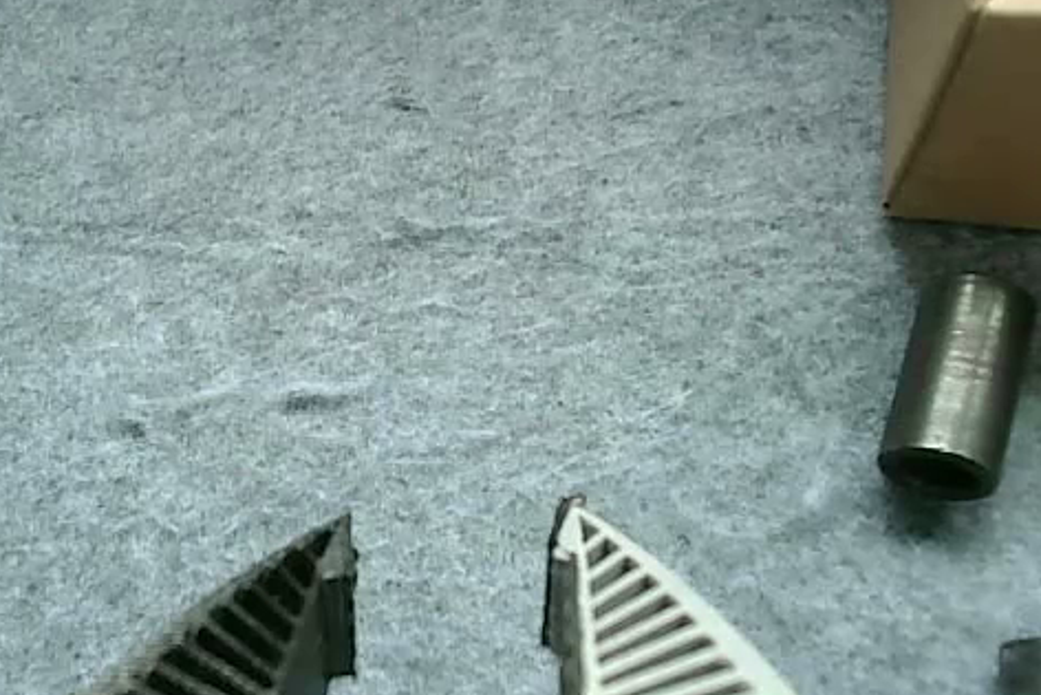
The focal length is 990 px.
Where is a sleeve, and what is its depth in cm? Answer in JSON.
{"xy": [958, 389], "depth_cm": 15.8}
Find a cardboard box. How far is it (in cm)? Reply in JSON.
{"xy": [1006, 62], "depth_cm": 14.7}
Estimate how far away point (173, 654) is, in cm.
10.3
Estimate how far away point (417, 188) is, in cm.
21.2
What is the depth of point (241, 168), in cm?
22.3
